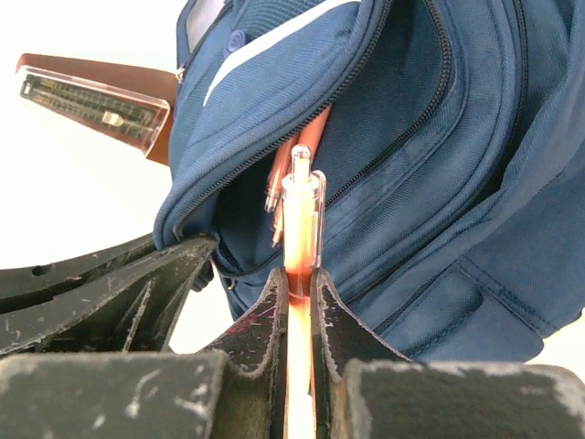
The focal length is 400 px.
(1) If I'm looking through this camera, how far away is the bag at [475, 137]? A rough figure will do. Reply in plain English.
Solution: About 18 centimeters from the camera.
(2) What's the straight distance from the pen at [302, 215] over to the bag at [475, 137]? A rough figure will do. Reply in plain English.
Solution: Roughly 11 centimeters in a straight line.
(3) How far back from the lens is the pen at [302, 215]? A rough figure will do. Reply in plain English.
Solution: The pen at [302, 215] sits about 12 centimeters away.
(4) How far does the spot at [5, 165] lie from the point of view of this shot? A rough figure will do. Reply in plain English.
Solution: I'd estimate 57 centimeters.
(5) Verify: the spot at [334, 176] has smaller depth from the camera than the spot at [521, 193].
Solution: Nope.
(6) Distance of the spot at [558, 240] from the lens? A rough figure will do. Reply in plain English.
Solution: Roughly 19 centimeters.
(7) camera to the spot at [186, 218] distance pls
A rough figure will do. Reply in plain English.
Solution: Maybe 19 centimeters.
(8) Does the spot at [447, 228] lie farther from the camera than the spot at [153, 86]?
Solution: Nope.
